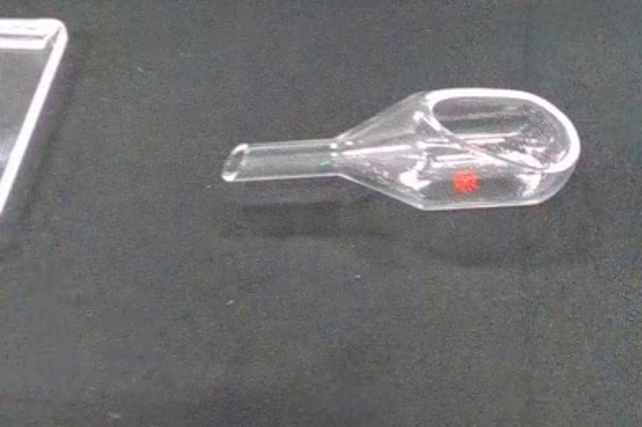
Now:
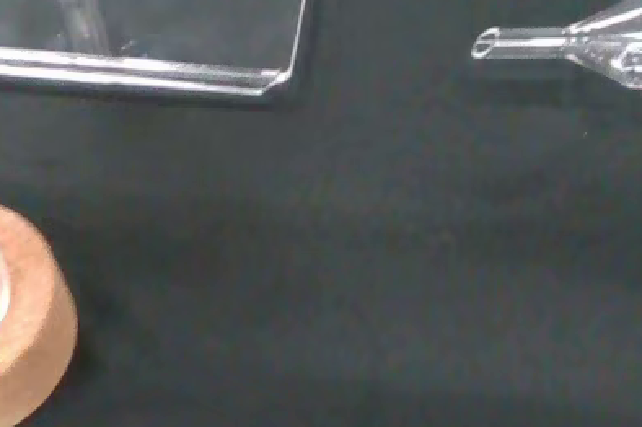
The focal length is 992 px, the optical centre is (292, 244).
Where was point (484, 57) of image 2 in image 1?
[236, 180]
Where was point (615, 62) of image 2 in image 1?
[399, 178]
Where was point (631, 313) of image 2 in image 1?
out of view
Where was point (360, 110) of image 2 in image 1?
[82, 254]
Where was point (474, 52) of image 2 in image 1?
[225, 174]
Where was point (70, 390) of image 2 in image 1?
out of view
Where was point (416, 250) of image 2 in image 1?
out of view
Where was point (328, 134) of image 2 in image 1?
[35, 290]
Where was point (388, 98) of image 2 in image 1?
[120, 237]
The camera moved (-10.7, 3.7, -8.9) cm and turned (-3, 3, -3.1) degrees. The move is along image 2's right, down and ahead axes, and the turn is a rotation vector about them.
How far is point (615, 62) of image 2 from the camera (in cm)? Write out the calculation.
Match in image 1: (399, 178)
Lens distortion: small
Without the rotation = (399, 178) rotated by (3, -3, 3.1) degrees = (352, 131)
Parallax in x = 352 - 615 = -263 px
Pixels from centre = 352 - 292 = 60 px
Depth = (focal length * move right - pixels from centre * move ahead) / parallax = (992 * (-10.7) - 60 * (-8.9)) / (-263) = (-10614.4 - (-534)) / (-263) = -10080.4 / (-263) = 38.3 cm
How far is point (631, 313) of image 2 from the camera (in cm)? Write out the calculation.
Match in image 1: out of view, so can't triangulate
Depth ~ 33.7 cm
